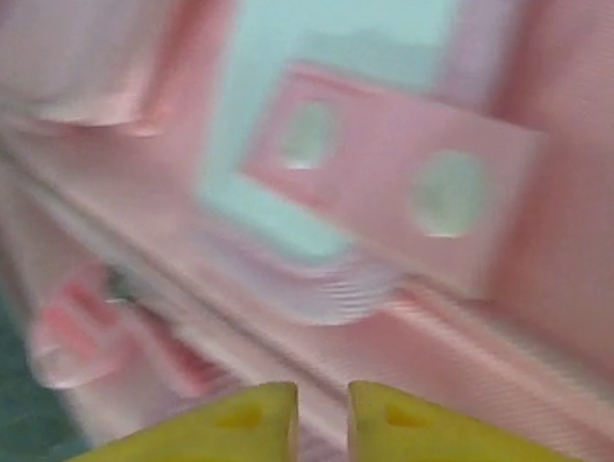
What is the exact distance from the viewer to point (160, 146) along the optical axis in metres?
0.177

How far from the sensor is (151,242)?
0.580 feet

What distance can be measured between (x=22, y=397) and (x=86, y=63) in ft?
0.589

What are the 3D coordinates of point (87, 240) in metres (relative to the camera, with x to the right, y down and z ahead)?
(-0.061, 0.002, 0.195)

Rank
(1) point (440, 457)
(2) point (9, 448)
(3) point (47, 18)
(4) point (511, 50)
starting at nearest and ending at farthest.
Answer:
1. (1) point (440, 457)
2. (4) point (511, 50)
3. (3) point (47, 18)
4. (2) point (9, 448)

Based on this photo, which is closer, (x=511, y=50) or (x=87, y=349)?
(x=511, y=50)

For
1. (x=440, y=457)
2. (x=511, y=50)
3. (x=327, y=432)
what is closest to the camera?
(x=440, y=457)

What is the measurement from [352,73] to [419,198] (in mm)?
28

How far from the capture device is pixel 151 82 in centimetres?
17.1

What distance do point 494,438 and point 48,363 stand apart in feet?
0.563

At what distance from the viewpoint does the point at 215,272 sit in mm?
159

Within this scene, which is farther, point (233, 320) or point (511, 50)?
point (233, 320)

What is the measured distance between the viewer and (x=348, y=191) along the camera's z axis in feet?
0.410

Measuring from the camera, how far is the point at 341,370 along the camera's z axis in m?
0.140

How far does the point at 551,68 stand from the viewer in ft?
0.360

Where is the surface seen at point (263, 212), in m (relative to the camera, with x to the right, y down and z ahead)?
(-0.009, -0.004, 0.141)

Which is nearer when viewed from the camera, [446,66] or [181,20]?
[446,66]

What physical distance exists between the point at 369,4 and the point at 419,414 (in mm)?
76

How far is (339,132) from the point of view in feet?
0.416

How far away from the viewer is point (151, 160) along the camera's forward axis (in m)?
0.179

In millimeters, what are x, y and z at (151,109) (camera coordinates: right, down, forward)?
(-40, -32, 178)

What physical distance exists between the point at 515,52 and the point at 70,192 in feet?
0.453
